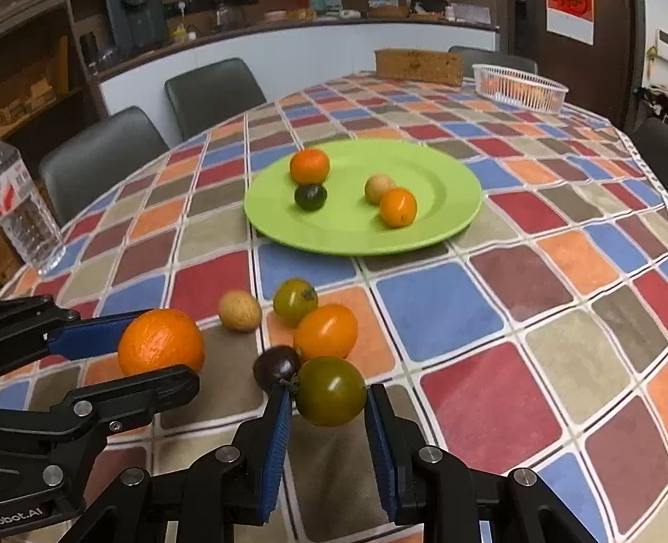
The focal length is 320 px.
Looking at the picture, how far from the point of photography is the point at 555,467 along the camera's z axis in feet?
0.370

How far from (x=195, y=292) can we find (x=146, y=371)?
14.0 centimetres

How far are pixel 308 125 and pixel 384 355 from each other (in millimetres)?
456

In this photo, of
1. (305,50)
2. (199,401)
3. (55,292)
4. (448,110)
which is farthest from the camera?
(305,50)

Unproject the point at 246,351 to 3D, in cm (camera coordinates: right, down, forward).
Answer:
(-5.4, 4.8, 18.8)

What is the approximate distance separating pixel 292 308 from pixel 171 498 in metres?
0.134

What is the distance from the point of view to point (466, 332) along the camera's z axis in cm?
18.2

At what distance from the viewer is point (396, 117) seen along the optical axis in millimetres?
511

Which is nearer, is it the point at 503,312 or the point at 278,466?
the point at 278,466

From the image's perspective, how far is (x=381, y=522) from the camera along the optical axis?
4.33 inches

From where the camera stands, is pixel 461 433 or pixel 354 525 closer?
pixel 354 525

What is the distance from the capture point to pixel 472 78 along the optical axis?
0.967 m

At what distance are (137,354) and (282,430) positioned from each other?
68mm

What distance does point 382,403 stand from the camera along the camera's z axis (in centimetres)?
9.8

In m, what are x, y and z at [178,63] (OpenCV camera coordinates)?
(-0.547, -0.770, 0.890)

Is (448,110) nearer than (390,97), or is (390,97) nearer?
(448,110)

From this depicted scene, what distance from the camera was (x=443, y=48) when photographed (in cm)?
146.8

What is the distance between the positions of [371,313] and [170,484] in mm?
156

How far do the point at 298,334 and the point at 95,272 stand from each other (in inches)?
10.40

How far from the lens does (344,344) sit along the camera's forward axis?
0.533 ft

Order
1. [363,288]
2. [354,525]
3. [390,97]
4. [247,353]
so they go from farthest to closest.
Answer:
[390,97], [363,288], [247,353], [354,525]

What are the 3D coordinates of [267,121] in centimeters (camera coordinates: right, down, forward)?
(-12.5, -29.2, 56.9)

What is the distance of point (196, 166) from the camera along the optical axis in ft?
1.458
